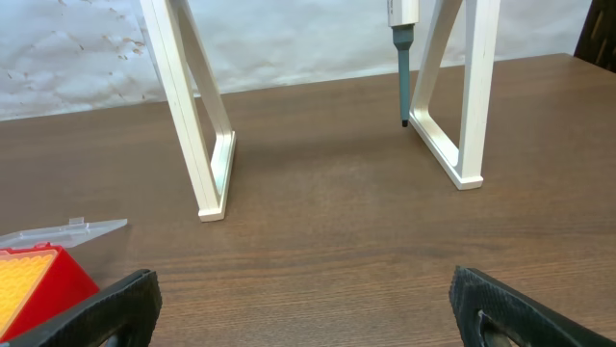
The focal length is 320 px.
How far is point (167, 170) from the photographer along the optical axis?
0.430m

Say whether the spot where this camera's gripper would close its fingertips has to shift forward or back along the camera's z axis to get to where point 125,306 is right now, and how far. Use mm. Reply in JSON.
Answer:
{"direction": "back", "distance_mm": 21}

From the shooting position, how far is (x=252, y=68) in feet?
1.945

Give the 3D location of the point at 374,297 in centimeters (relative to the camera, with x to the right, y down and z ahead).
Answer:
(5.7, 10.2, 26.3)

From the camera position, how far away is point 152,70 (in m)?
0.579

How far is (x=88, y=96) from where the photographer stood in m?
0.597

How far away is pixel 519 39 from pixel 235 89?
21.72 inches

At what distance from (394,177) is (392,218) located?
67 millimetres

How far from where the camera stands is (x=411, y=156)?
0.407 metres

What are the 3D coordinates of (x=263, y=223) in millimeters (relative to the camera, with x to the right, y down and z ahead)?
(-46, 51, 340)

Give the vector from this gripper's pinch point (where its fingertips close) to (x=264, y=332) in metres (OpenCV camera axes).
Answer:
(-0.034, 0.093, 0.149)

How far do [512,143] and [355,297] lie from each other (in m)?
0.304

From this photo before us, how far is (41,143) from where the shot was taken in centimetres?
52.4

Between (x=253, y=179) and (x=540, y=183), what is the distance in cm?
33.0

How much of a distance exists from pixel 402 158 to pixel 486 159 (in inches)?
3.93

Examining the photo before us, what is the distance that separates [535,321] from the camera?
0.067 meters

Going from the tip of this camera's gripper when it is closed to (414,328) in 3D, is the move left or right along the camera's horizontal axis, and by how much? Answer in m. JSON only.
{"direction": "right", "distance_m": 0.082}

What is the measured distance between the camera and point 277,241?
1.045 feet

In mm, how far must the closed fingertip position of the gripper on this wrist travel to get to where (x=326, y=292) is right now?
185

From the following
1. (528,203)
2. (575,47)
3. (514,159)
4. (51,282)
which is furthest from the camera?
(575,47)

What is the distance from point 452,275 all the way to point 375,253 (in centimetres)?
6.7

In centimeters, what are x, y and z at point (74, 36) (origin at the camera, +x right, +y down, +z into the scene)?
(-39.7, -23.9, 53.6)

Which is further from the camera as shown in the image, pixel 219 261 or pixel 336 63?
pixel 336 63

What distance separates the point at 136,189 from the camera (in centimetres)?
40.5

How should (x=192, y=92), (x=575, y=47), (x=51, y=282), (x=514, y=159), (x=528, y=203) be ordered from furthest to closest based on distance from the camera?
(x=575, y=47)
(x=514, y=159)
(x=528, y=203)
(x=192, y=92)
(x=51, y=282)

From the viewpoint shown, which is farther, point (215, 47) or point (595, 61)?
point (595, 61)

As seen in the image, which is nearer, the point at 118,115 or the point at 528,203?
the point at 528,203
